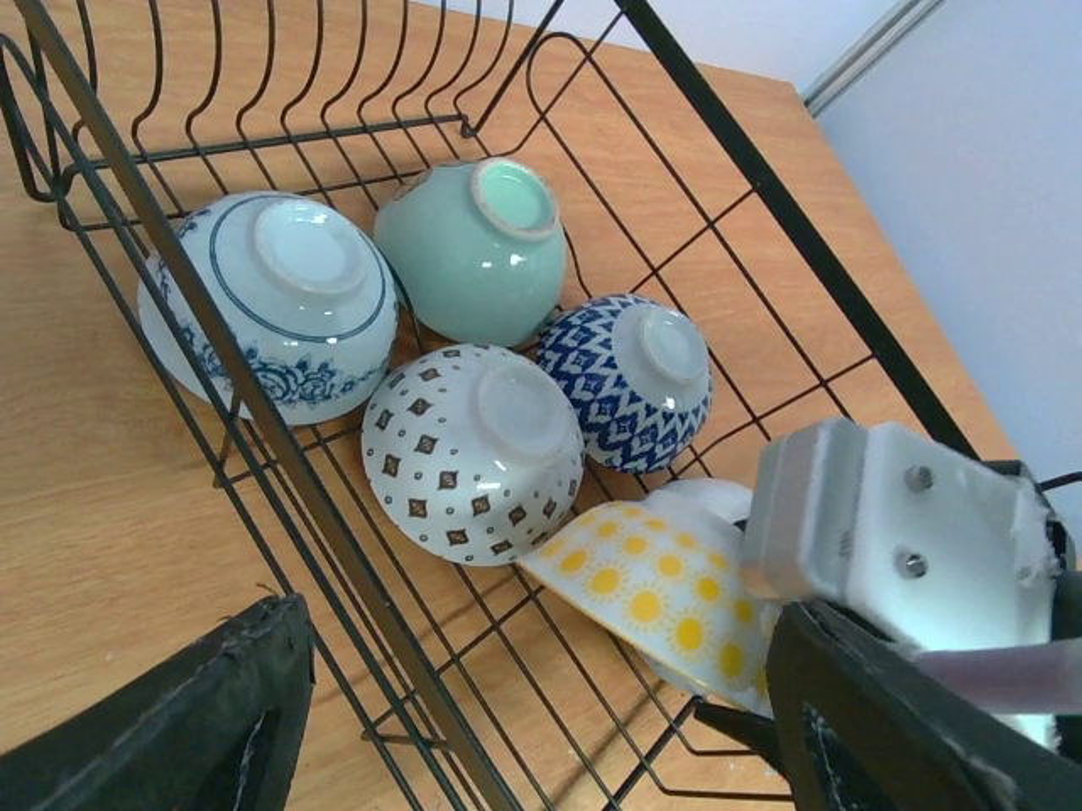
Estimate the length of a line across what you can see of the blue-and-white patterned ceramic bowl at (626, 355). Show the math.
True span ≈ 10.2 cm
Edge pixels: (592, 300), (678, 453)
Apparent span = √((678 - 592)² + (453 - 300)²) = 176 px
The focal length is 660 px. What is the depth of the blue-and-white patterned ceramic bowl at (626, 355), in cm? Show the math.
Depth = focal length · true span / apparent span = 660 · 10.2 / 176 = 38.2 cm
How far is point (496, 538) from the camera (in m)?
0.302
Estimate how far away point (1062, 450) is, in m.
0.727
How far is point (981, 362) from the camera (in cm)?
77.2
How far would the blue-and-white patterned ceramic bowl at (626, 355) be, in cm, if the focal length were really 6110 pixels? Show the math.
Depth = focal length · true span / apparent span = 6110 · 10.2 / 176 = 354.1 cm
